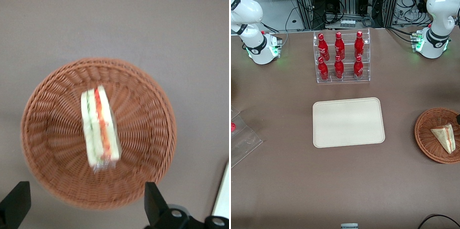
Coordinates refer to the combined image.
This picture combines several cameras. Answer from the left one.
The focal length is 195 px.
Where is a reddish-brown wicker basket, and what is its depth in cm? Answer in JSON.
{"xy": [53, 140], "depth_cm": 40.8}
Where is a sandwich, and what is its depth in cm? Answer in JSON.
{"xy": [100, 129], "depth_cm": 30.8}
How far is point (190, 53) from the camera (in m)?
0.393
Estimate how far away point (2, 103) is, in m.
0.408
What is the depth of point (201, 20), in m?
0.383
